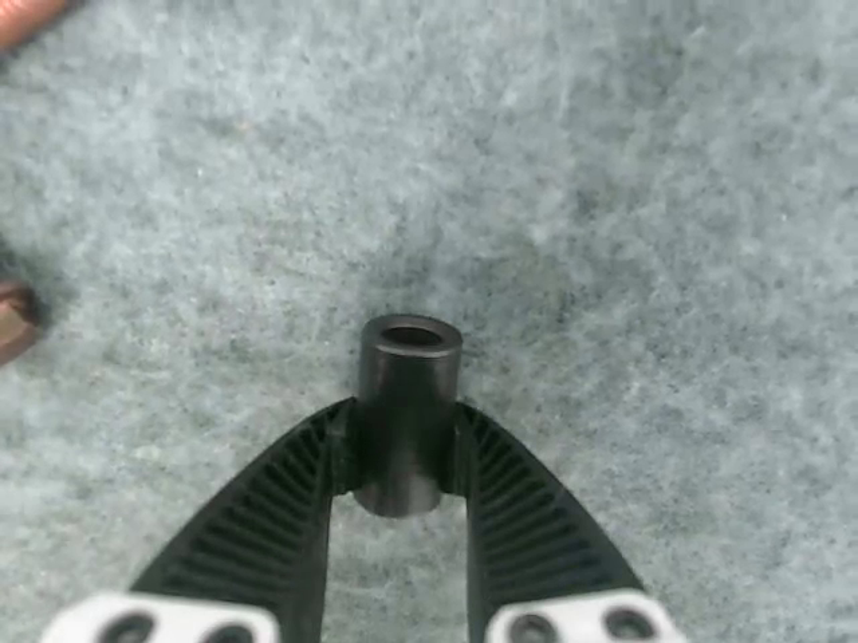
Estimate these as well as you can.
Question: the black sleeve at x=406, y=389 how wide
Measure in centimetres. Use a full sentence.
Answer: Side to side, the width of the black sleeve at x=406, y=389 is about 1.7 cm.

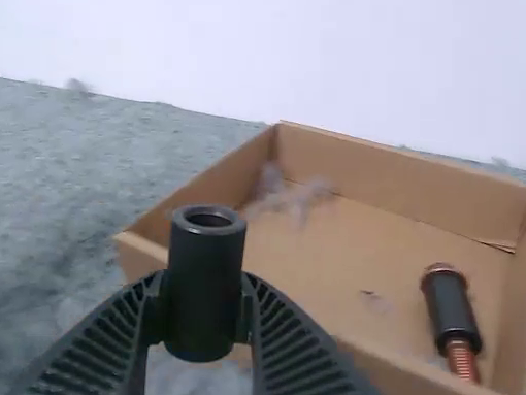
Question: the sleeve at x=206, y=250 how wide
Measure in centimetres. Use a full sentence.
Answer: Side to side, the width of the sleeve at x=206, y=250 is about 1.8 cm.

